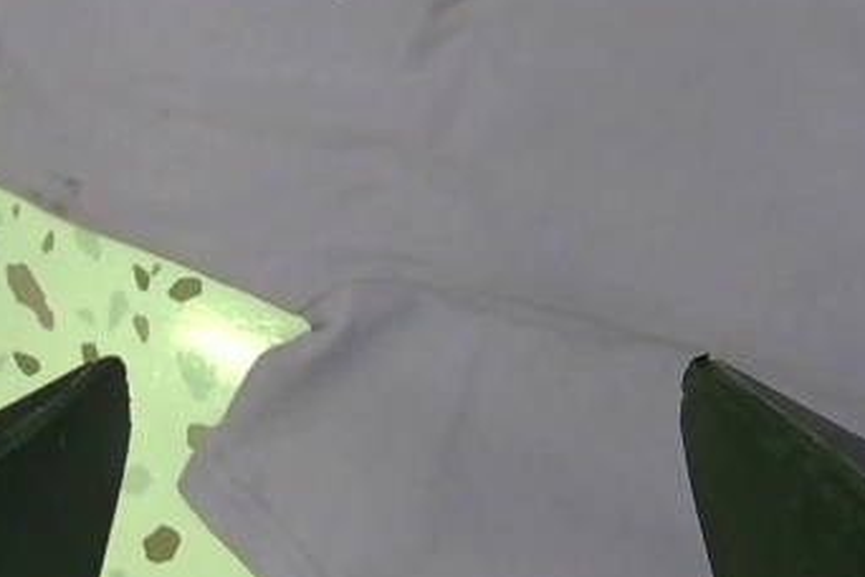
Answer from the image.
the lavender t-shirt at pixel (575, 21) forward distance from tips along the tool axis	6.7 inches
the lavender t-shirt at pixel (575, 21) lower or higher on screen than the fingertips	Higher
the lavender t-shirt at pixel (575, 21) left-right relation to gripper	Right
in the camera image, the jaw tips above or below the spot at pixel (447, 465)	Above
